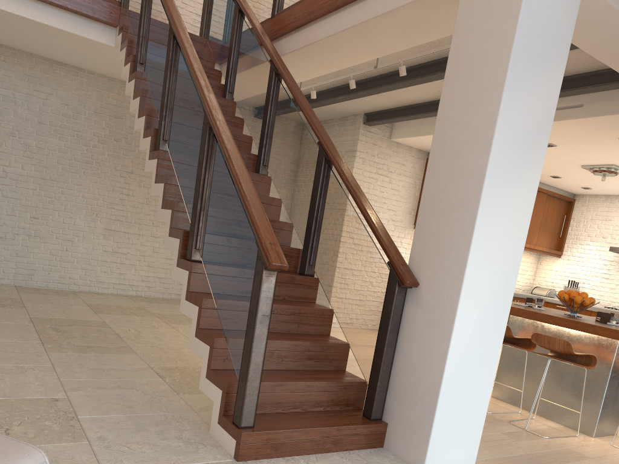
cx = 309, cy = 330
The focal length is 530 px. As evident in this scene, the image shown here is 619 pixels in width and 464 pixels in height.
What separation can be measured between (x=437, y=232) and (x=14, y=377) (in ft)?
9.23

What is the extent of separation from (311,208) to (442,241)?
1280 millimetres

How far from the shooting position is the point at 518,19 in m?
2.61

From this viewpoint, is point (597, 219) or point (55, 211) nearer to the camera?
point (55, 211)

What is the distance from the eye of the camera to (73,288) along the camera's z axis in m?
7.24

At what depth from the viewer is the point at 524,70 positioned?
270cm

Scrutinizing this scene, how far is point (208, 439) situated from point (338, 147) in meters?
5.88

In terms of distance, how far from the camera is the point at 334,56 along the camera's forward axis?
4810 mm

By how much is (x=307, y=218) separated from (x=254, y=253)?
1.35 m

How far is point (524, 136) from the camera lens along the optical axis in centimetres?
281

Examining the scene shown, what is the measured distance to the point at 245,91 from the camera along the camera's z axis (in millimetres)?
5047

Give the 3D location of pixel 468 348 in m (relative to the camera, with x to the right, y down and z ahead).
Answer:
(0.89, 0.11, 2.96)

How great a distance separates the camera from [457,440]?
3.09 meters

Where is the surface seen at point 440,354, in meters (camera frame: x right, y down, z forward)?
(0.73, 0.13, 2.92)

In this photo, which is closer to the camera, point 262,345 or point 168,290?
point 262,345

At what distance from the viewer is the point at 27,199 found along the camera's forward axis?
671 centimetres

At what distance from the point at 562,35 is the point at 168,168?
9.25 feet

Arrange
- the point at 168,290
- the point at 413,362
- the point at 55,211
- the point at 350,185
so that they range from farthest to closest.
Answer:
the point at 168,290
the point at 55,211
the point at 350,185
the point at 413,362

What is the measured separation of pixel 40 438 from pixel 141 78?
11.8ft

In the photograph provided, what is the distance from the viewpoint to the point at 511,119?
273 cm

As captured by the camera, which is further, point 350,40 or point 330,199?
point 350,40

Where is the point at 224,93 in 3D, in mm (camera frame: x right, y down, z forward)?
(-866, -2410, 5374)

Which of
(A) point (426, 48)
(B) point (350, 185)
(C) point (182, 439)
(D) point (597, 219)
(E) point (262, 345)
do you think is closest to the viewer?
(E) point (262, 345)
